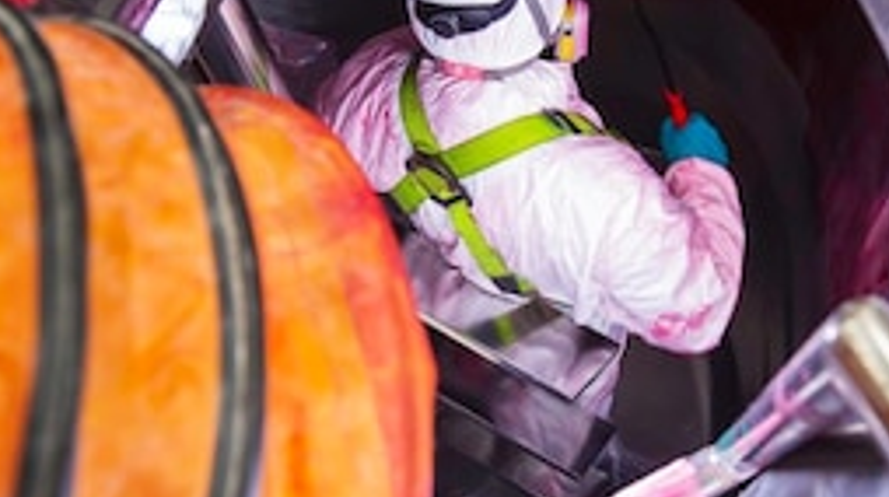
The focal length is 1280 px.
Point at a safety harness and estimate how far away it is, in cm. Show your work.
Location: (467, 162)
Edges: (411, 61), (533, 295)
Apparent size = sqrt((533 - 411)**2 + (295 - 61)**2) = 264 px
Real size ~ 35.2 cm
Distance from the camera = focal length * real size / apparent size = 1280 * 35.2 / 264 = 170.7 cm
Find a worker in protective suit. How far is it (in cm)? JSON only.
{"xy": [530, 120], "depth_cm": 165.0}
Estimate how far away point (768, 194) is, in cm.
200.3
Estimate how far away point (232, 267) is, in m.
0.681
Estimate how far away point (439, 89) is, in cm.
169.3
